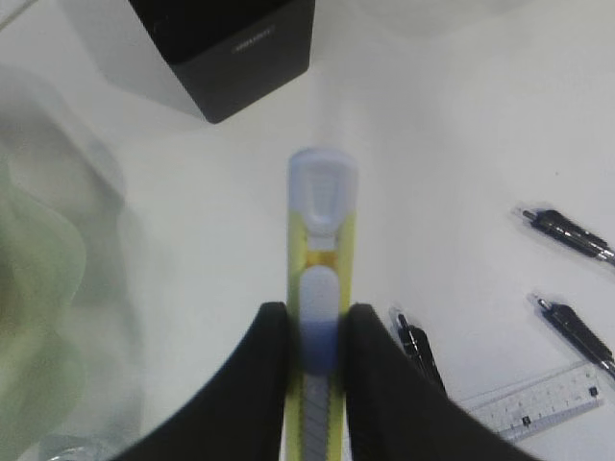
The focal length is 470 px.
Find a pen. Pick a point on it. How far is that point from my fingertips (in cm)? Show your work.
Where the fingertips would meet: pixel (318, 354), depth ~ 12.0 cm
Pen: pixel (560, 316), depth ~ 29.5 cm
Forward = object depth - fingertip depth = 29.5 - 12.0 = 17.5 cm
Right of the fingertips ~ 15.4 cm
Down from the fingertips ~ 2.8 cm
Distance = sqrt(forward**2 + right**2 + down**2) = sqrt(17.5**2 + 15.4**2 + 2.8**2) = 23.5 cm
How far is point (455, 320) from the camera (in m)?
0.298
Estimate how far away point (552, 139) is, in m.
0.304
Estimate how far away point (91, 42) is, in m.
0.295
